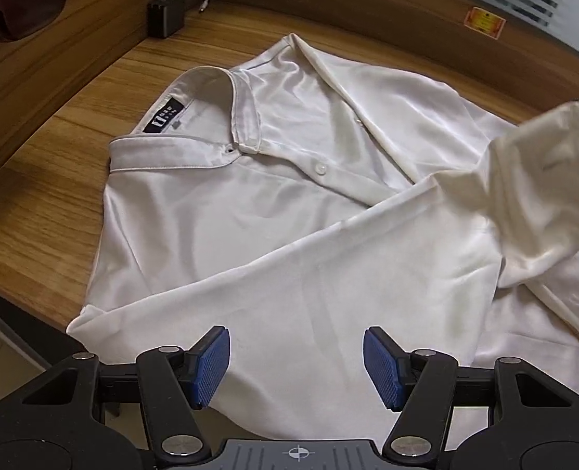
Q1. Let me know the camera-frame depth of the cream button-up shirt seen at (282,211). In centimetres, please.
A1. 29.4cm

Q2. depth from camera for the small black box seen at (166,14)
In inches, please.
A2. 16.6in

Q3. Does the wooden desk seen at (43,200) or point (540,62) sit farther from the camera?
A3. Point (540,62)

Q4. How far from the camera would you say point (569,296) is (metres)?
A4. 0.287m

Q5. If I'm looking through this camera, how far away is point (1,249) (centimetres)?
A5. 24.1cm

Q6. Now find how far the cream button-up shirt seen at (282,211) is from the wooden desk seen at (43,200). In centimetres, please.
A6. 19.7cm

